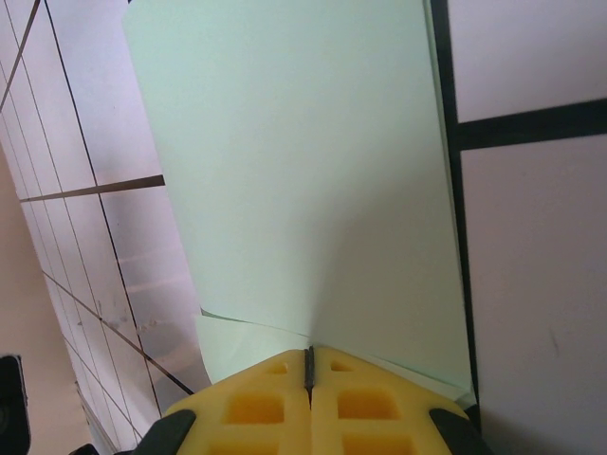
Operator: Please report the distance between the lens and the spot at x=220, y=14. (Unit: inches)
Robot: 3.4 inches
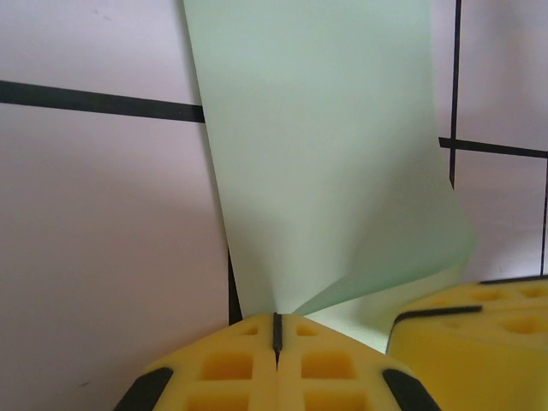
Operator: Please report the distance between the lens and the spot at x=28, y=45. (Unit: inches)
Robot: 2.4 inches
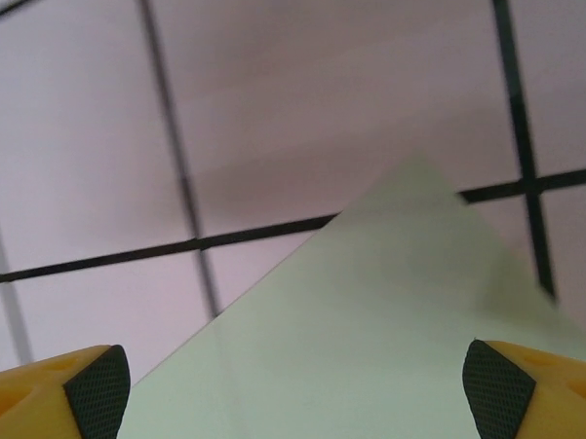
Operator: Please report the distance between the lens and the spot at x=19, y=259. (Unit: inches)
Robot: 6.3 inches
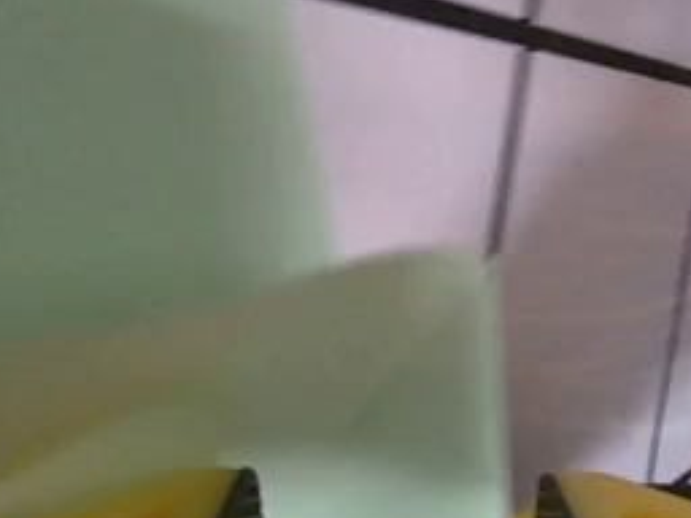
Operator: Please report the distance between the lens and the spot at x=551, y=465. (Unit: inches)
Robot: 7.9 inches
